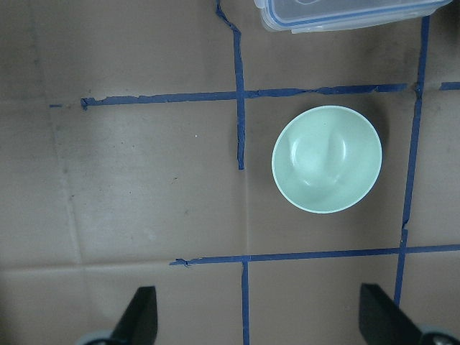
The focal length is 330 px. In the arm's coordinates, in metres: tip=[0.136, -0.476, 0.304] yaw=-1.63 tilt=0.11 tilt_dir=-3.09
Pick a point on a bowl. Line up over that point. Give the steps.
Bowl: at (326, 158)
Going straight down, the gripper lands at: (238, 169)
Error right in the picture ≈ 0.122 m
Error up in the picture ≈ 0.014 m
Picture right, in the arm's axes = (cos(yaw), sin(yaw)) = (cos(-1.63), sin(-1.63)) = (-0.059, -0.998)
Picture up, in the arm's axes = (-sin(yaw), cos(yaw)) = (0.998, -0.059)
Move = error right × picture right + error up × picture up = 0.122 × (-0.059, -0.998) + 0.014 × (0.998, -0.059) = (0.007, -0.123) m
New position = tip + move = (0.136, -0.476) + (0.007, -0.123) = (0.143, -0.599) m
Length of the move = √(0.007² + (-0.123)²) = 0.123 m
Lined up before moving (within 0.02 m)? 0.123 ≥ 0.02, so no
